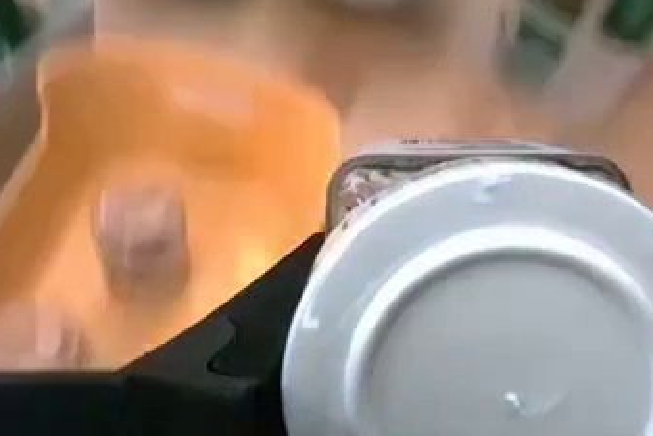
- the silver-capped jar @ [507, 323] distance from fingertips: 5 centimeters
